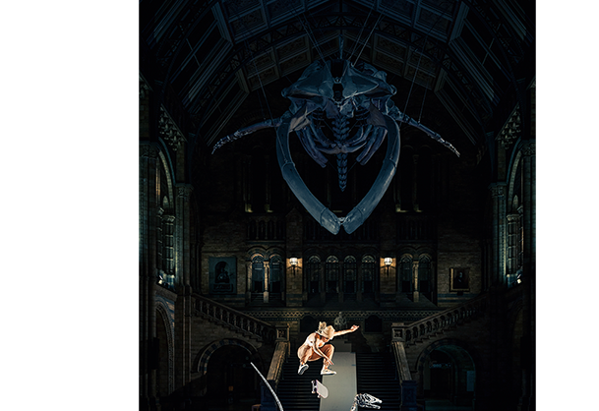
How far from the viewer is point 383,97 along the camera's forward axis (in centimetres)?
1332

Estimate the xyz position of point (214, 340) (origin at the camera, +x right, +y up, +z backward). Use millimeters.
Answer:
(-2001, -3199, -17461)

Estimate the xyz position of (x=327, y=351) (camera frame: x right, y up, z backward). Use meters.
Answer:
(0.48, -2.54, -12.75)

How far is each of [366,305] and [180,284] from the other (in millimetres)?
4562

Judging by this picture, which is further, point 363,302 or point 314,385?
point 363,302

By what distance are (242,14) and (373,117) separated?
583cm

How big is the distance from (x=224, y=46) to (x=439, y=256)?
24.3ft

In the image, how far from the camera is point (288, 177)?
13.0m

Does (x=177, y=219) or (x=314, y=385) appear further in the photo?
(x=177, y=219)

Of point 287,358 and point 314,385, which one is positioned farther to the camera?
point 287,358

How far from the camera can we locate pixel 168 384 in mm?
17631

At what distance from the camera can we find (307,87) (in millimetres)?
13233

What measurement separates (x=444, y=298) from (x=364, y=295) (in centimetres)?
202

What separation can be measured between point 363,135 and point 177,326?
7368mm

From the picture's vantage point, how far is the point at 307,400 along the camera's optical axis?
16.3 metres

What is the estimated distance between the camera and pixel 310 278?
61.9ft

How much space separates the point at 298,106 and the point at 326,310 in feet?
18.2

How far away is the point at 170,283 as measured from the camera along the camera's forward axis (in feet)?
65.3

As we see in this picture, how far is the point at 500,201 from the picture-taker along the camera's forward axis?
18.5m

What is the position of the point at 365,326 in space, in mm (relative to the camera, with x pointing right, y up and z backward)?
(1525, -2815, -16967)

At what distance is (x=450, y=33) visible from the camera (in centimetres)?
1863
